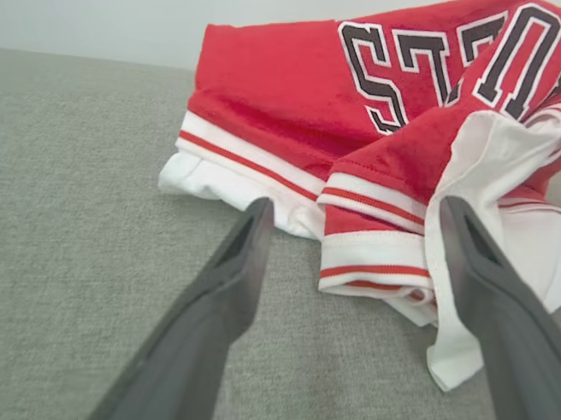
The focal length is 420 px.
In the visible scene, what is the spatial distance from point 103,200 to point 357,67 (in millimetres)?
136

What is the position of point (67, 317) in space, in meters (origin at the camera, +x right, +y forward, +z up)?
(-0.077, 0.169, -0.039)

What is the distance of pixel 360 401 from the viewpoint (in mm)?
157

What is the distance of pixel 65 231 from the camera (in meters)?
0.20

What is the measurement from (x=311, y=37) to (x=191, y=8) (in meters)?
0.31

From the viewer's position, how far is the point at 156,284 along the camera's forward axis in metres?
0.18

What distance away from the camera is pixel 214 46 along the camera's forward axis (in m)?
0.20

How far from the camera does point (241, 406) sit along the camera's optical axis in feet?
0.50

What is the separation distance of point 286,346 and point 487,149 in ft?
0.35

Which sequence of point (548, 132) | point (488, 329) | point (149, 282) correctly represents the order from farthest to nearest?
point (149, 282), point (548, 132), point (488, 329)

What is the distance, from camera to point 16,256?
0.610ft

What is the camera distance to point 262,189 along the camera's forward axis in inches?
7.98

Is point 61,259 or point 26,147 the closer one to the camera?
point 61,259

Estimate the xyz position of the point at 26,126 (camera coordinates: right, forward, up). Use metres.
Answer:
(-0.142, 0.254, 0.048)

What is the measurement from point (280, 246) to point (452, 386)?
94 millimetres

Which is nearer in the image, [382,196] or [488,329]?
[488,329]

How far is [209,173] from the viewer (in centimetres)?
20.0

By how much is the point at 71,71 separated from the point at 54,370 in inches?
9.43

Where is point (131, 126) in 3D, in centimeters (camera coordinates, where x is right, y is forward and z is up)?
(-9.0, 26.7, 5.1)

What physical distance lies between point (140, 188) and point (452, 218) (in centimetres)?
17.2

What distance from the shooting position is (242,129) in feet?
0.66

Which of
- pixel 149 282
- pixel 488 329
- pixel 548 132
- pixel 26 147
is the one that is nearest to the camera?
pixel 488 329

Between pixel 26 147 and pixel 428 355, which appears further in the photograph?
pixel 26 147
